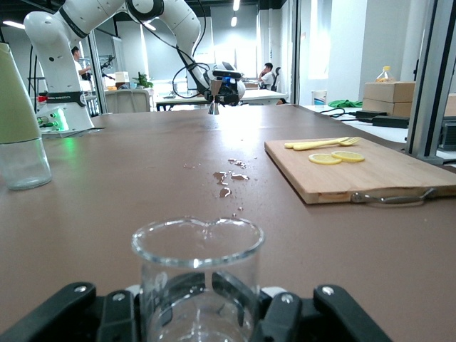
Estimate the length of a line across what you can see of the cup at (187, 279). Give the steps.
Real span ~ 5.1 cm
Endpoints: (141, 279), (257, 279)
Apparent span = 257 - 141 = 116 px
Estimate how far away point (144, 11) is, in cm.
94.1
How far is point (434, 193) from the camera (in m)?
0.368
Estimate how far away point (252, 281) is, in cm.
12.2
